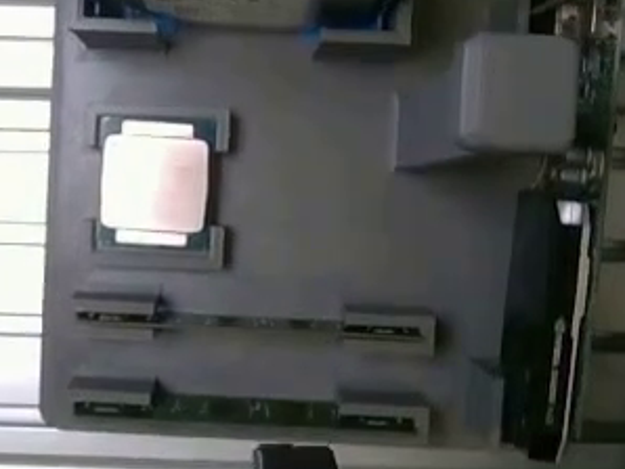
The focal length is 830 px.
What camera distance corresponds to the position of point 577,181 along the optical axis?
28.6 centimetres

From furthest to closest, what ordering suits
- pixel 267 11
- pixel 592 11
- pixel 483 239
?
pixel 483 239, pixel 267 11, pixel 592 11

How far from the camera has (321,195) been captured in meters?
0.345

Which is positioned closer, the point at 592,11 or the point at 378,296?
the point at 592,11

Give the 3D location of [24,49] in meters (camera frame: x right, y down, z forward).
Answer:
(-0.123, -0.079, 0.342)

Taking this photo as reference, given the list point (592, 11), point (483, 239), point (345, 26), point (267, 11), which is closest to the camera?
point (592, 11)

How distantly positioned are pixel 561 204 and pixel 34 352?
8.67 inches

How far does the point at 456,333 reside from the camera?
0.350 metres

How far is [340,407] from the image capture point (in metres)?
0.335

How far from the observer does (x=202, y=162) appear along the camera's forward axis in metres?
0.327

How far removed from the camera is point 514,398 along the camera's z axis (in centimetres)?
30.6

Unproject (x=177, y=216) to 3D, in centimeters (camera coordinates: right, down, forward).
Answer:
(-5.4, -0.7, 32.7)

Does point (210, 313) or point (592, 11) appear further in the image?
point (210, 313)

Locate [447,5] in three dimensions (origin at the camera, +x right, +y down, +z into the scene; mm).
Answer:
(55, -94, 347)

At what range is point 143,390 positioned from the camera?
0.325 metres

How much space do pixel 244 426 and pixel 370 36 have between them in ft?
0.547

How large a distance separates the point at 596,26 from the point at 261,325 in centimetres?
16.7

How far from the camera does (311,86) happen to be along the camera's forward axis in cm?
34.3

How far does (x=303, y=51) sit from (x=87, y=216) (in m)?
0.113

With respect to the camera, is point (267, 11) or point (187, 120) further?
point (187, 120)

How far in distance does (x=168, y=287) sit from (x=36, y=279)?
0.193 feet

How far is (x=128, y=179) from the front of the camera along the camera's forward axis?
0.325 m

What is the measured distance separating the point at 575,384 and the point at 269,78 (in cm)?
16.6
